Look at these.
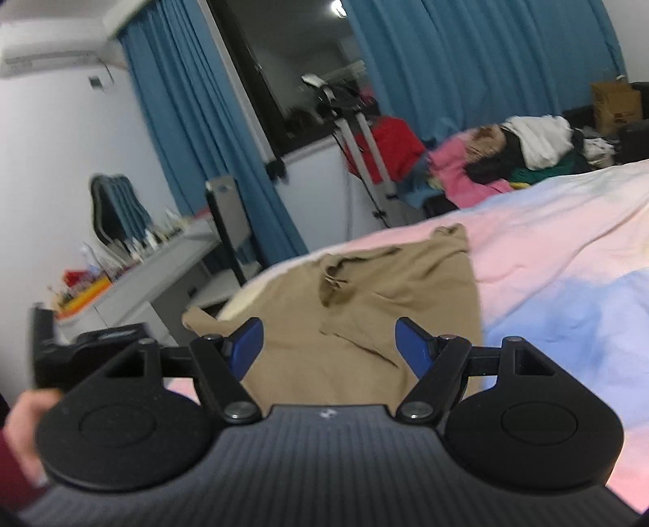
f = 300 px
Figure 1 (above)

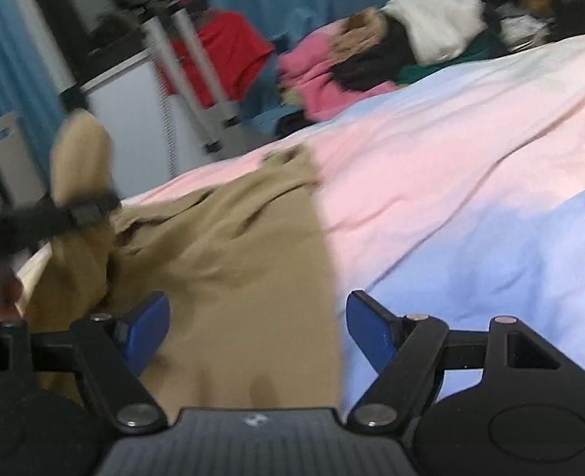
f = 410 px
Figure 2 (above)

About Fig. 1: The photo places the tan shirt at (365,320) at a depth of 38 cm.
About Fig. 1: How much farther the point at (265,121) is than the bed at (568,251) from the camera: 140 cm.
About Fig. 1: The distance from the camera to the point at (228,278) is 158 cm.
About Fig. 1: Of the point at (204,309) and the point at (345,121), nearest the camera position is the point at (345,121).
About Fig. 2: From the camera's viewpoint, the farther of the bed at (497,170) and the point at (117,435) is the bed at (497,170).
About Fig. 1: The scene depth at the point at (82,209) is 113 cm.
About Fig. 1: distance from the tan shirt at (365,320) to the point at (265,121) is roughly 168 cm
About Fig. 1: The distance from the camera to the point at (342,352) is 36 cm.
